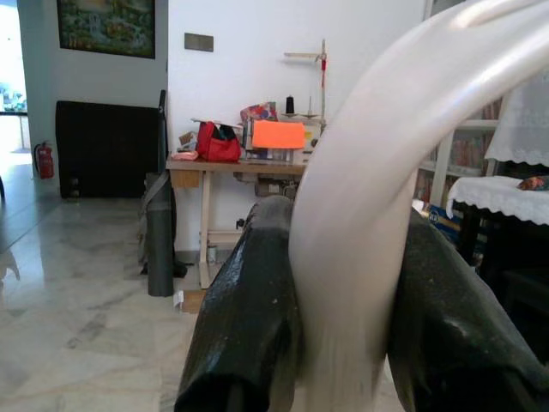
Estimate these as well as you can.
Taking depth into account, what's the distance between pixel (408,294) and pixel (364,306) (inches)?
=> 0.3 in
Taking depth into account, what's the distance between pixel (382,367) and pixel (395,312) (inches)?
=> 0.7 in
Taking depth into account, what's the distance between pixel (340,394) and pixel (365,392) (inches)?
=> 0.2 in
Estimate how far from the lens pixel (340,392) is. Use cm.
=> 7.5 cm
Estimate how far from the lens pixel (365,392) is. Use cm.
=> 7.6 cm
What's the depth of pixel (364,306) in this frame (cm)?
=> 6.4 cm
